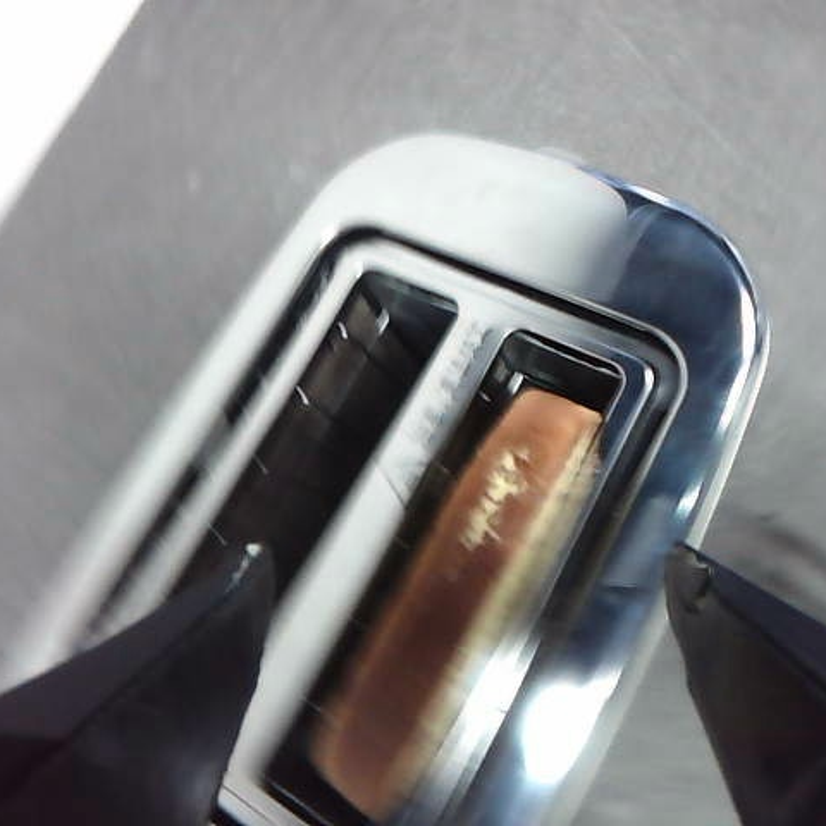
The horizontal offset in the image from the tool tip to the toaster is 0.3 cm to the left.
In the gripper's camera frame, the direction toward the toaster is up.
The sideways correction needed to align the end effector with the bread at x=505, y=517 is 0.7 cm to the right.
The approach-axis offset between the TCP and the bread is 2.6 cm.
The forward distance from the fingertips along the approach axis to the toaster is 12.3 cm.
